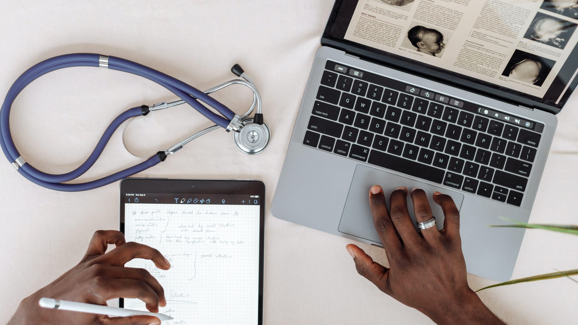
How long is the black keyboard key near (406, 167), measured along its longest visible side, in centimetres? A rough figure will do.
10
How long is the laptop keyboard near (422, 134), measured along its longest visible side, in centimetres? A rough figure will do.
29
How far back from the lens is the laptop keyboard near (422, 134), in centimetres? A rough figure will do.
66
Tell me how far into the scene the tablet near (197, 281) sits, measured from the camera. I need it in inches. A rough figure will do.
26
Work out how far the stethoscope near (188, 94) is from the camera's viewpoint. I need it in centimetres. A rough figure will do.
66
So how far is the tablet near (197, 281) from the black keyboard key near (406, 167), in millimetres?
306
